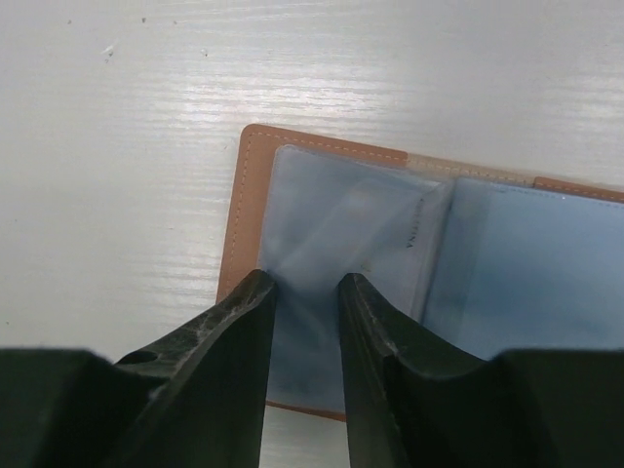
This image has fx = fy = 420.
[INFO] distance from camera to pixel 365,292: 11.8 cm.
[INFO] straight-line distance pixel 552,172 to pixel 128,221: 15.5 cm.
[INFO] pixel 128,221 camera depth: 16.0 cm.
